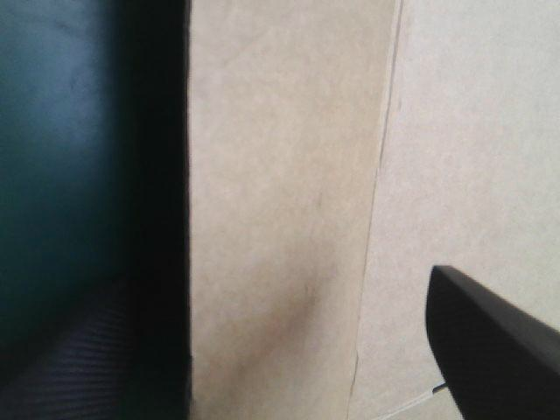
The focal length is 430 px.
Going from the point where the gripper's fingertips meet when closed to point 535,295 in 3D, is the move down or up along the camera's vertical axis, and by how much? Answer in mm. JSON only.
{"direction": "down", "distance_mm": 32}

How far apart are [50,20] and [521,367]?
115 mm

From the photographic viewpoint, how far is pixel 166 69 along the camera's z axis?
108 millimetres

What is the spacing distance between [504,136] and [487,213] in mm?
38

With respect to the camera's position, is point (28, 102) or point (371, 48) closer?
point (28, 102)

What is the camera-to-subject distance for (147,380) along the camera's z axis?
12.8 cm

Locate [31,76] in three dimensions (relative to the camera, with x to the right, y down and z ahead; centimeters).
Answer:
(-5.3, -2.4, 9.5)

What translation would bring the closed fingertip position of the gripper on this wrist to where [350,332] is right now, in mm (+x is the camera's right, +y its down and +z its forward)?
(28, 26, 53)

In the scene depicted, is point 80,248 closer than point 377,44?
Yes

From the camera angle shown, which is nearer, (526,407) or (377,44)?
(526,407)

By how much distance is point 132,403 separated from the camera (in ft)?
0.418

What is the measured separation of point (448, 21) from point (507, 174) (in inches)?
3.44

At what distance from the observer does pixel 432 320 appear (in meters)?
0.116

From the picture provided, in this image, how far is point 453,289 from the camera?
103 mm

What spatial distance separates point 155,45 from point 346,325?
122 mm

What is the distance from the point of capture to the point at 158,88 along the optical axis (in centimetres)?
10.8

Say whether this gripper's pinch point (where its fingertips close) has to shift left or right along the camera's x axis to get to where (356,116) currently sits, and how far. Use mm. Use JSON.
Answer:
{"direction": "right", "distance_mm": 25}

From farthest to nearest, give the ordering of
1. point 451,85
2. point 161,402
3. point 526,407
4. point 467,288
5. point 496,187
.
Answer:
point 496,187
point 451,85
point 161,402
point 467,288
point 526,407

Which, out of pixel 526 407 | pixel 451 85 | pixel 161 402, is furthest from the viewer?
pixel 451 85

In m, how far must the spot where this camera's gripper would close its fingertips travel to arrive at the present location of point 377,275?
0.070

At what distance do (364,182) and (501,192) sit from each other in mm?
95

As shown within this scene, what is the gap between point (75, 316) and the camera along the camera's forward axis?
93 millimetres

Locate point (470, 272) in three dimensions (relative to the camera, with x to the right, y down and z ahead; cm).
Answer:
(9.5, 4.1, 21.4)

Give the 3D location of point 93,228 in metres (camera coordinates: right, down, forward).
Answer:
(-0.046, 0.010, 0.109)

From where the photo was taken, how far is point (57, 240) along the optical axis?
0.105 meters

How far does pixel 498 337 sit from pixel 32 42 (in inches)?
4.46

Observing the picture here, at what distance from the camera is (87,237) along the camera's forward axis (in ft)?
0.356
